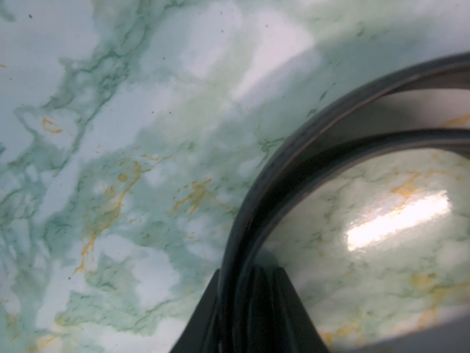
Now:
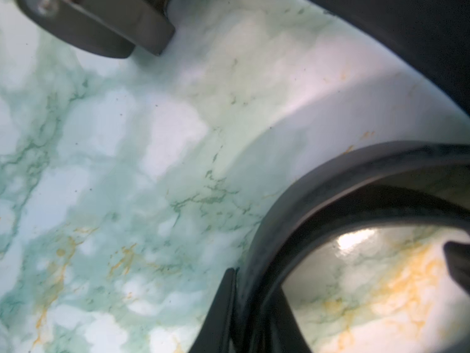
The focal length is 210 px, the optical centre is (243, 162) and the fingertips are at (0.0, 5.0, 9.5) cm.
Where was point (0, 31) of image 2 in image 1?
out of view
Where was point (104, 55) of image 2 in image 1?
out of view
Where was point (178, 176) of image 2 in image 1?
[275, 111]
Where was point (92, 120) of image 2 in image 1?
[187, 34]
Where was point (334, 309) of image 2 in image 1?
[423, 284]
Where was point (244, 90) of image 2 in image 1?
[376, 20]
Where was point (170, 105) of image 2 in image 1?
[282, 28]
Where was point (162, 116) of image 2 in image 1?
[270, 39]
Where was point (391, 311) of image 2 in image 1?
out of view
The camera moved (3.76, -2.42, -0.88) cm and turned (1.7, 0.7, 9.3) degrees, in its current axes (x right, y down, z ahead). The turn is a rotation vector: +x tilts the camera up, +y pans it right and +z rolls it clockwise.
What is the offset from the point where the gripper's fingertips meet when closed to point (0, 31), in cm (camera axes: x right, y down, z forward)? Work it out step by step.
In image 1: out of view, so can't triangulate
Depth by eye ~ 9.5 cm
Right of the camera ~ -11.1 cm
Down from the camera ~ -5.5 cm
From the fingertips = (right, down, depth) - fingertips = (-11.1, -5.5, 9.5) - (0.0, 5.0, 9.5) = (-11.1, -10.5, 0.0) cm
Between the fingers? no
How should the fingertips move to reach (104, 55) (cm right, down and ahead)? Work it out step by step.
In image 1: out of view, so can't triangulate
Depth by eye ~ 7.8 cm
Right of the camera ~ -5.2 cm
Down from the camera ~ -3.7 cm
From the fingertips = (right, down, depth) - fingertips = (-5.2, -3.7, 7.8) - (0.0, 5.0, 9.5) = (-5.2, -8.7, -1.7) cm
Between the fingers? no
